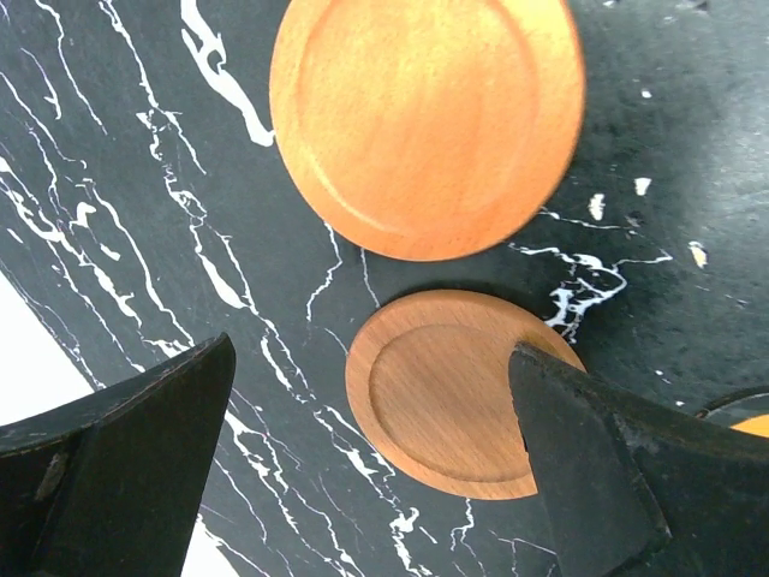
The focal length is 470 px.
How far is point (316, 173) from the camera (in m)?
0.149
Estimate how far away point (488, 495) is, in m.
0.181
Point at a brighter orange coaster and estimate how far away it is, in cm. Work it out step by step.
Position in the image: (427, 122)
Opposite edges: (274, 131), (579, 131)
Size in pixels = 579 − 274 = 305 px
Real size ≈ 8.9 cm
Depth = focal length × real size / size in pixels = 470 × 8.9 / 305 = 13.7 cm
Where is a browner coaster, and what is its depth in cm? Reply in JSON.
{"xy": [462, 410], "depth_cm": 16.7}
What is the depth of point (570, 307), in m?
0.144
